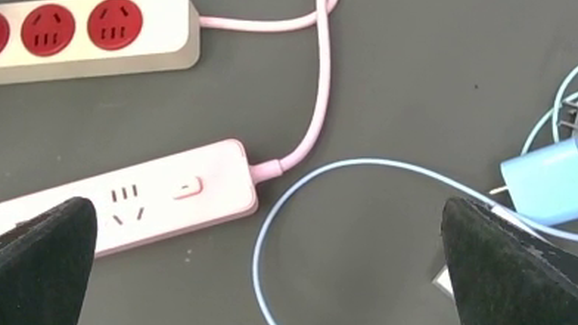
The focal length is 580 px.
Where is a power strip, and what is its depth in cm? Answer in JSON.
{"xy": [124, 33], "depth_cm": 36.6}
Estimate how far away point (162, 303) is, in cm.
34.4
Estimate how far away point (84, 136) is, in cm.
38.3
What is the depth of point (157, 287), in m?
0.35
